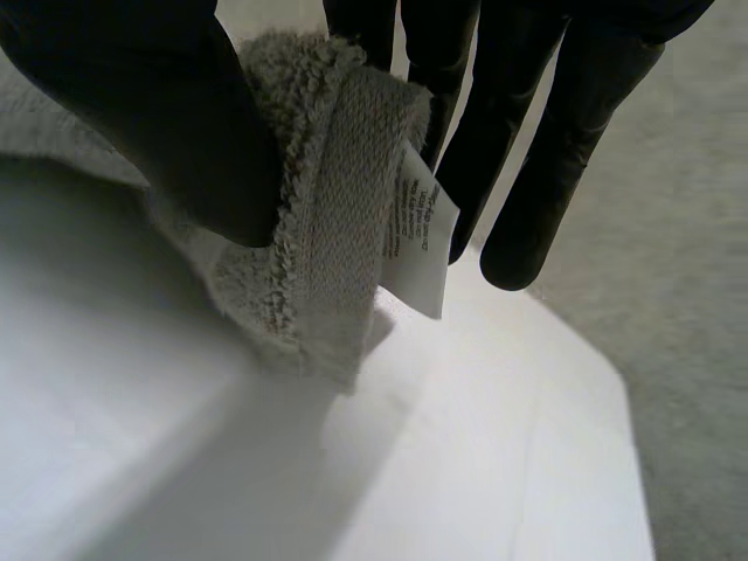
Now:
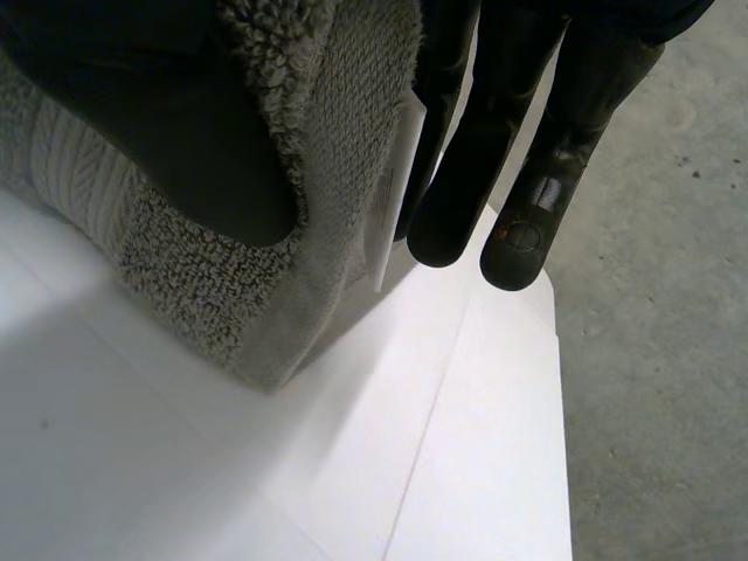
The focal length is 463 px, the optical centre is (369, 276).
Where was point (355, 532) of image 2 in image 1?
out of view
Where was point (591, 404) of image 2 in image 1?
[692, 503]
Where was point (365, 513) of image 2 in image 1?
out of view
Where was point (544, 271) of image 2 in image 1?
[612, 367]
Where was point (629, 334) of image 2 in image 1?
[719, 426]
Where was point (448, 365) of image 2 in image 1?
[520, 512]
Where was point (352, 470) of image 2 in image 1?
out of view
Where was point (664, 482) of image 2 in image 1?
out of view
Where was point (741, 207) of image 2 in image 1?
out of view
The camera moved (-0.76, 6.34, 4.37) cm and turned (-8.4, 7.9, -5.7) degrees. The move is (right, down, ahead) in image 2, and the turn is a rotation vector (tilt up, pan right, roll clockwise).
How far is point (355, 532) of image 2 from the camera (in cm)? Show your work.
Same point in image 1: out of view, so can't triangulate
Estimated depth ~ 18.3 cm
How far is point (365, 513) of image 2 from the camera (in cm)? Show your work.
Same point in image 1: out of view, so can't triangulate
Estimated depth ~ 19.1 cm
